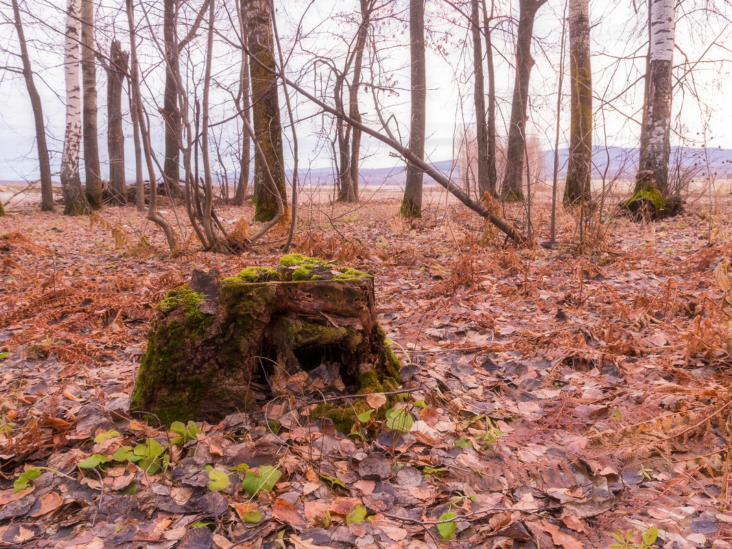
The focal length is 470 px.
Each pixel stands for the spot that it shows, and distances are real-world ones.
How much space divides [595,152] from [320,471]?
477cm

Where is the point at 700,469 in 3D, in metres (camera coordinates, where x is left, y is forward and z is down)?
(-1.44, 2.00, 0.84)

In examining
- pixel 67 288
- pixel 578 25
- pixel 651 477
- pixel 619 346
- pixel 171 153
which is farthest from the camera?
pixel 171 153

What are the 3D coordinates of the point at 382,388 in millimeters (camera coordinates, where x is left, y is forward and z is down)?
(-94, 2664, 638)

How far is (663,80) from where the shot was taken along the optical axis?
8.85m

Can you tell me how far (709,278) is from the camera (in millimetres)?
4559

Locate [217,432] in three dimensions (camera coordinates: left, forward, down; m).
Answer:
(0.74, 2.38, 0.79)

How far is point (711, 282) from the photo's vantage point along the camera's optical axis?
449 cm

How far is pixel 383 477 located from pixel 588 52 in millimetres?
10405

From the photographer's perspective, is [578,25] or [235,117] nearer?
[235,117]

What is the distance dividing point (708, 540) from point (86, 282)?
216 inches

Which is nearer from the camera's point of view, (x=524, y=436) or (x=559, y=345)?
(x=524, y=436)

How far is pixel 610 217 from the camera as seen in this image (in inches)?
237

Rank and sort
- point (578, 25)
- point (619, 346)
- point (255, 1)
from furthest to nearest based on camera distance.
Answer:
point (578, 25) → point (255, 1) → point (619, 346)

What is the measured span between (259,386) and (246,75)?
17.5ft

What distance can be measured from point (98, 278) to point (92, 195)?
32.7ft

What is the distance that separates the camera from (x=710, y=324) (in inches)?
115

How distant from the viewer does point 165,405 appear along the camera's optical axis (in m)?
2.50

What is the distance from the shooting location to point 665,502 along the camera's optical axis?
1817mm

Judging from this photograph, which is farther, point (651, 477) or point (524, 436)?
point (524, 436)

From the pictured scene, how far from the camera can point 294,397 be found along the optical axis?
2531 mm

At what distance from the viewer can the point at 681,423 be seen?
2.22 meters

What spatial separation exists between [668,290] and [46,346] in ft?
16.0
